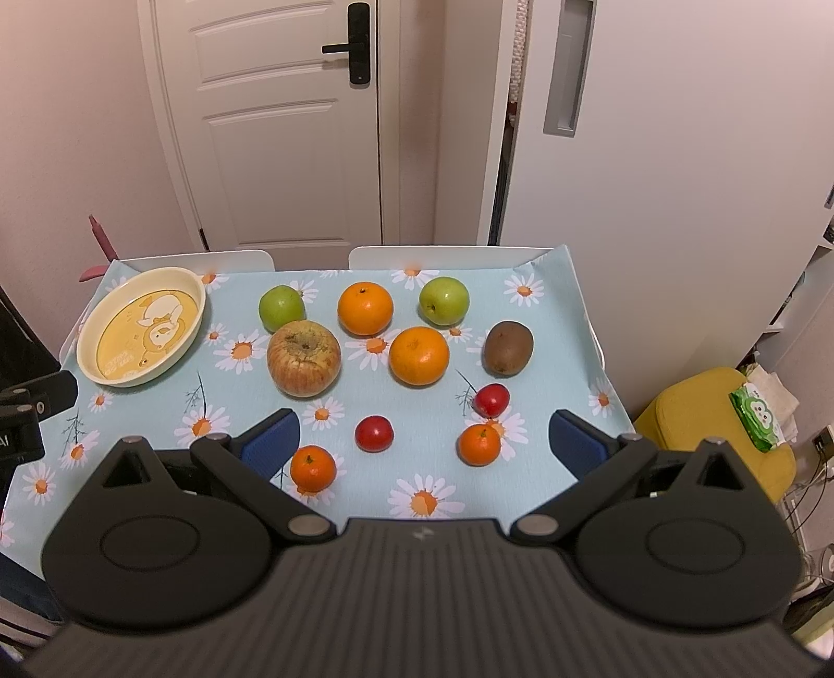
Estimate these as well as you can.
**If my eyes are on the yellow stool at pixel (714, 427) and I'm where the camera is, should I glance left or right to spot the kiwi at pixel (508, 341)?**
Left.

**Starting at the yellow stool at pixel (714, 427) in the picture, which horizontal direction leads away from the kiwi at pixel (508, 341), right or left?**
Right.

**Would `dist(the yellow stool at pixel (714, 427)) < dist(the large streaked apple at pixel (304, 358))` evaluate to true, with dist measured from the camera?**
No.

